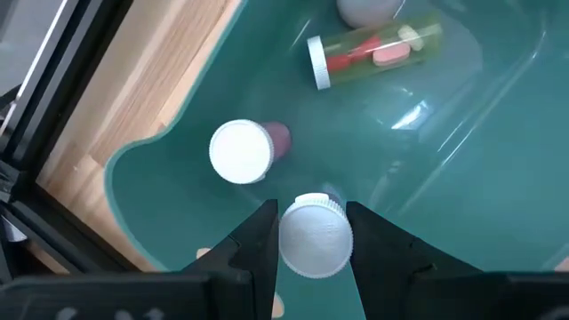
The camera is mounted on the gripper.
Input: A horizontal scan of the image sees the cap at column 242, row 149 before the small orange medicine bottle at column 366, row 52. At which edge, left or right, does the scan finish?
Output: right
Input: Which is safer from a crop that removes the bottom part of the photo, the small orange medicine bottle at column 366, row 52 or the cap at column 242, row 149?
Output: the small orange medicine bottle
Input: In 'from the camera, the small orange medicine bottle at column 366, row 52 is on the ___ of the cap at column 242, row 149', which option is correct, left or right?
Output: right
